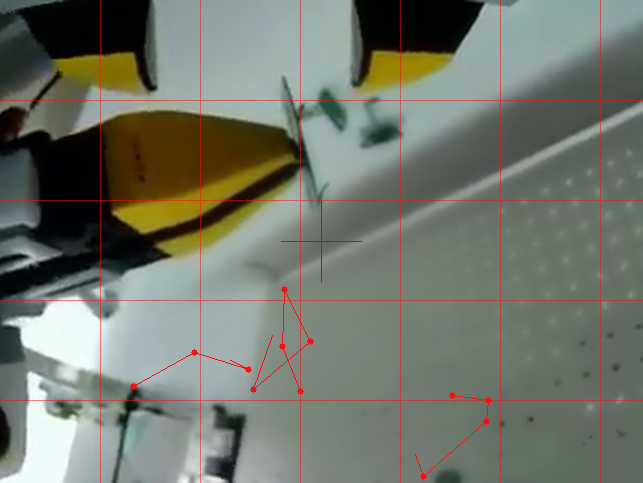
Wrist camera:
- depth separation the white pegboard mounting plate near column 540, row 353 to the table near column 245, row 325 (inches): 21
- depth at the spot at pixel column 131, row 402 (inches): 75
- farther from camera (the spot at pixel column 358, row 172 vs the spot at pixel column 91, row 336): spot at pixel column 91, row 336
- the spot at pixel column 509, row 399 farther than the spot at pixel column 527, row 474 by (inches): 2
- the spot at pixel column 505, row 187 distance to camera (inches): 15
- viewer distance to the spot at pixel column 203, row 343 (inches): 38
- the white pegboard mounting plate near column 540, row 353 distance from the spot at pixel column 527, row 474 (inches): 4
